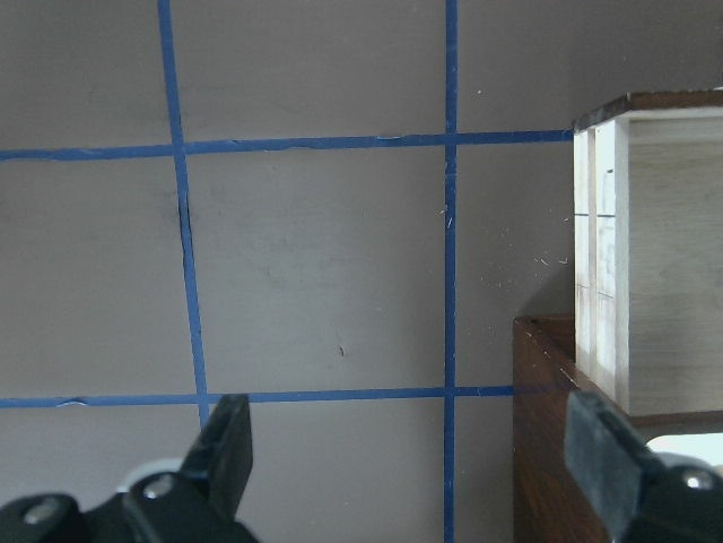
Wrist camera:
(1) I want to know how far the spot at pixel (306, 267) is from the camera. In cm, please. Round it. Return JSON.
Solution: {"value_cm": 48}
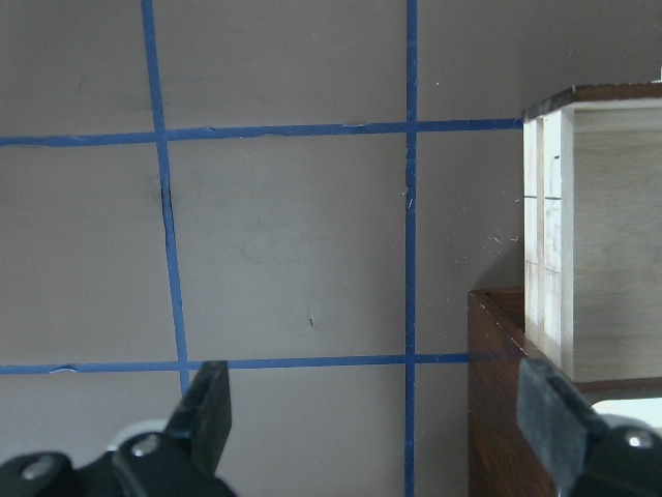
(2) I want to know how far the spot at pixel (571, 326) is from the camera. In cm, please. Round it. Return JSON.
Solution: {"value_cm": 31}
